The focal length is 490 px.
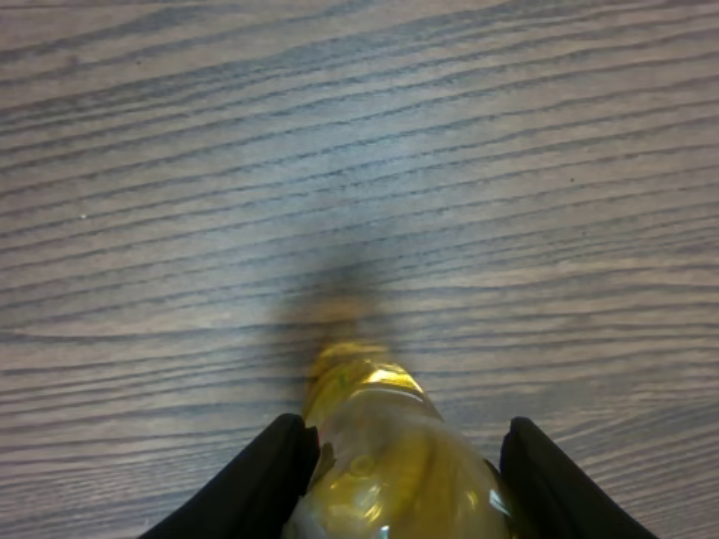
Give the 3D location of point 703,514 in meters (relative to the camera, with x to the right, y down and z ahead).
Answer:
(0.161, 0.115, 0.213)

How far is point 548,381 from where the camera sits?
208mm

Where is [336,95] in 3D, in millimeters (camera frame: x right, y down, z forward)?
(-9, -72, 202)

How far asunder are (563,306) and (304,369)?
0.115 m

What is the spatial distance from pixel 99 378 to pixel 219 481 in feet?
0.509

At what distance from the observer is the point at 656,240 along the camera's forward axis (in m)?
0.210

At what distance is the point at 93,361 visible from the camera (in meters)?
0.199

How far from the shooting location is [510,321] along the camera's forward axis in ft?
0.679

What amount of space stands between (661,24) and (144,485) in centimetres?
29.7

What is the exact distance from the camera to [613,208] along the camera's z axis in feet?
0.684

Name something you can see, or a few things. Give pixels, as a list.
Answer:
- yellow dish-soap bottle (385, 482)

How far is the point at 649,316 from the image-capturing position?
0.690ft

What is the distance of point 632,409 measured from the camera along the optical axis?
21.1 cm

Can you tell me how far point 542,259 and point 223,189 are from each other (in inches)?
5.40

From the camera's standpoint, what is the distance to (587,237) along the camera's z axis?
0.208 metres
